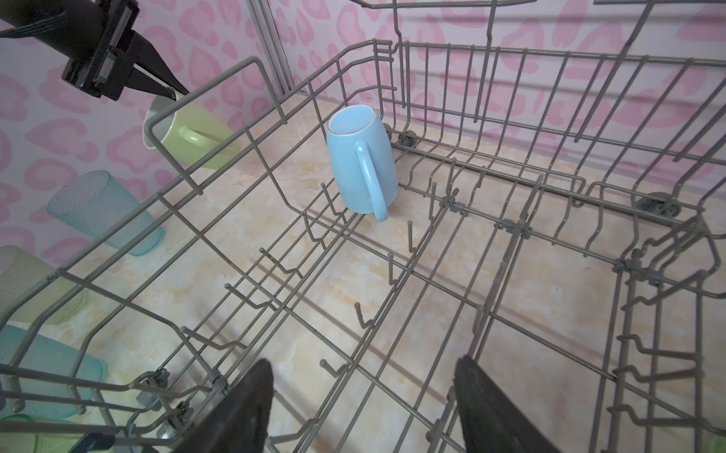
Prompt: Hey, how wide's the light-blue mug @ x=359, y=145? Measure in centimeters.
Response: 7.3 cm

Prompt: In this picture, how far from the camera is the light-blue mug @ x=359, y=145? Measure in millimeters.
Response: 266 mm

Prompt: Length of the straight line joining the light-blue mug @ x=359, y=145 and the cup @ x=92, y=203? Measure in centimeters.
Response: 36.0 cm

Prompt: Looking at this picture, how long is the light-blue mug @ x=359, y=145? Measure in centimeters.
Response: 12.1 cm

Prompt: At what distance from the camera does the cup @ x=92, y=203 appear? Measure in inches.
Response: 13.0 in

